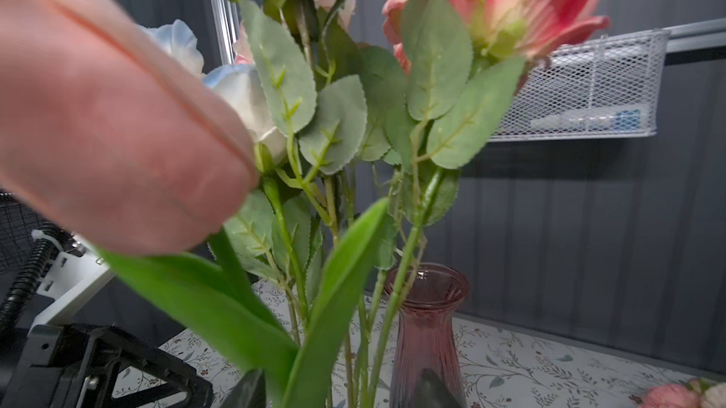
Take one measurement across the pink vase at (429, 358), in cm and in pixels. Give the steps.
Real size ~ 7.5 cm
Edges: (395, 357), (458, 360)
Size in the image = sqrt((458 - 395)**2 + (360 - 357)**2) = 63 px
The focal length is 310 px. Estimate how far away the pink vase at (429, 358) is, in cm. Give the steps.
Depth = focal length * real size / size in the image = 310 * 7.5 / 63 = 36.9 cm
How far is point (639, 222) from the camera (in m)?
0.484
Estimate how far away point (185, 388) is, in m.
0.196
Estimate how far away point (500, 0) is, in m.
0.143
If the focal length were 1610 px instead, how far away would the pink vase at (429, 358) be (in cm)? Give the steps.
Depth = focal length * real size / size in the image = 1610 * 7.5 / 63 = 191.7 cm
